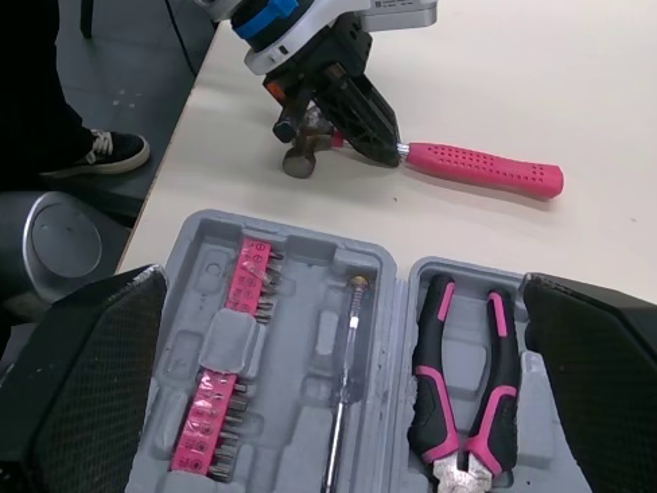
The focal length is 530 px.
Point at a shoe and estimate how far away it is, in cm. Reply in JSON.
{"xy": [116, 154], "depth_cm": 111.0}
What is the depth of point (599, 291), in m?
0.082
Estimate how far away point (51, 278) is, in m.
0.357
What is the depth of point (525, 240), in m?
0.330
